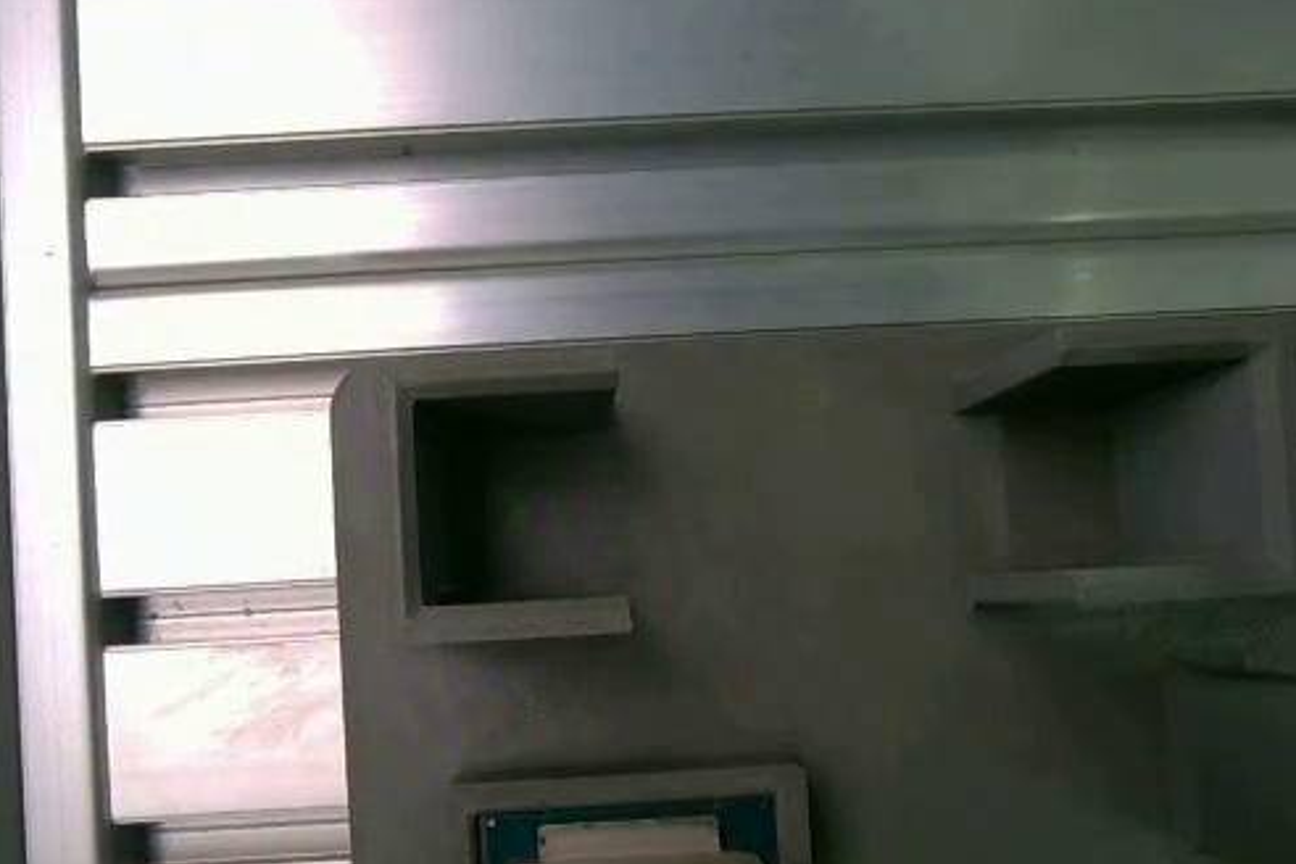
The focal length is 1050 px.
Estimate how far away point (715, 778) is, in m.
0.168
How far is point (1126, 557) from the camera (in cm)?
18.0
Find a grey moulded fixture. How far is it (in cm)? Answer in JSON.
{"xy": [1141, 480], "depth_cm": 17.3}
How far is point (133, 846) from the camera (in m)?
0.185
